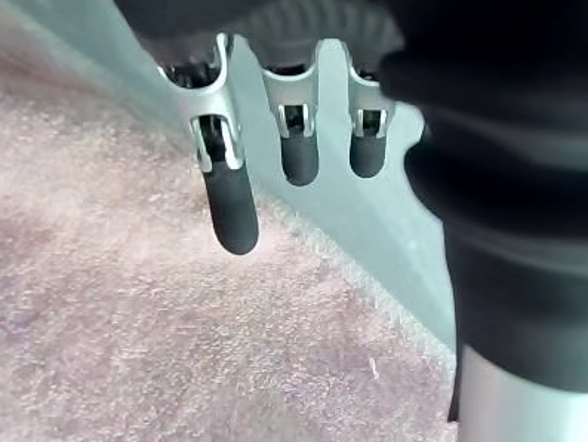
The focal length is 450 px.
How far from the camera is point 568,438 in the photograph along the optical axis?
0.190 feet

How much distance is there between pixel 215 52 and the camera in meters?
0.106

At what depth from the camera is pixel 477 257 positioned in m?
0.057

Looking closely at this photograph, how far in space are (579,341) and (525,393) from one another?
0.011 m

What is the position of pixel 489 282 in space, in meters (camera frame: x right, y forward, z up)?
(0.026, 0.057, -0.008)

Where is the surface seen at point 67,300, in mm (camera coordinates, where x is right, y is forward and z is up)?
(-80, 175, -29)

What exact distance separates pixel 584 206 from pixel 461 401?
0.040m

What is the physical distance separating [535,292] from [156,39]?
8.5 centimetres

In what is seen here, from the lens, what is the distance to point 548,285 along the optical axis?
0.051 meters

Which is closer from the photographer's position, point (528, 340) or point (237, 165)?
point (528, 340)

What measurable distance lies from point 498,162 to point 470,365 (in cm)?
3.3

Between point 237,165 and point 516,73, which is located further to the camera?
point 237,165

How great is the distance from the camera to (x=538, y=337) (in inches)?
2.15

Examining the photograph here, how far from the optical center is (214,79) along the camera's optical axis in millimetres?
120

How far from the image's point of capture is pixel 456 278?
65 millimetres

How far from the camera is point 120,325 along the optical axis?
0.588 ft

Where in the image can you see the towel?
[62, 378]
